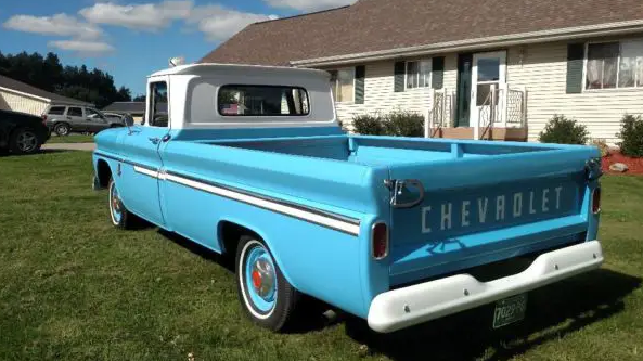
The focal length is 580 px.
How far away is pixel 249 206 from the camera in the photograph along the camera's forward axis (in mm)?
3503

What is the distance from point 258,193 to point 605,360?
2166mm

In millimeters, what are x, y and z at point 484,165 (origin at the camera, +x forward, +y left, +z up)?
(3076, -857, 80)

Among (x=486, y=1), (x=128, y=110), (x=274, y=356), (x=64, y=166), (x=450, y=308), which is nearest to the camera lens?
(x=450, y=308)

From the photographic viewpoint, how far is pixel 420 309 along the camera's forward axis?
2.66 metres

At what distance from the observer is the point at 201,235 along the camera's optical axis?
4204 millimetres

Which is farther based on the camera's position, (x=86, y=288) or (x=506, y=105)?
(x=506, y=105)

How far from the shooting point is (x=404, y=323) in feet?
8.62

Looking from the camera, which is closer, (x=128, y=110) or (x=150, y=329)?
(x=150, y=329)

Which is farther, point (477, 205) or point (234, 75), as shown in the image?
point (234, 75)

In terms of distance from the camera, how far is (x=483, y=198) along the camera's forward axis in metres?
3.22

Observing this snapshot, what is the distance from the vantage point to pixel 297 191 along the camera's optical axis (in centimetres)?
307

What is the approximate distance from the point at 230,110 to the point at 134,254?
1647mm

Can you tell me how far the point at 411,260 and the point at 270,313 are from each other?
1.17m

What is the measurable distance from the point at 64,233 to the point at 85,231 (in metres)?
0.21

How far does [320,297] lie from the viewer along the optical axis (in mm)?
3001

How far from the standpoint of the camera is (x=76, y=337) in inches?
140

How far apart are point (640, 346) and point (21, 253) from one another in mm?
5156

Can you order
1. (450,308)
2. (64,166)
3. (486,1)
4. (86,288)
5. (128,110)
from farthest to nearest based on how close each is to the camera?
(128,110)
(486,1)
(64,166)
(86,288)
(450,308)

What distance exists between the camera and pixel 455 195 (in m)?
3.10

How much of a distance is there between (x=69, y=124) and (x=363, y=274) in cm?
3178

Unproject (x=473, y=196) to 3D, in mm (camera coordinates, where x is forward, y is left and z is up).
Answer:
(3176, -826, -89)

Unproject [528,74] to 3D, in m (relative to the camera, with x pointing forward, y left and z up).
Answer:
(14.28, -5.06, 2.60)
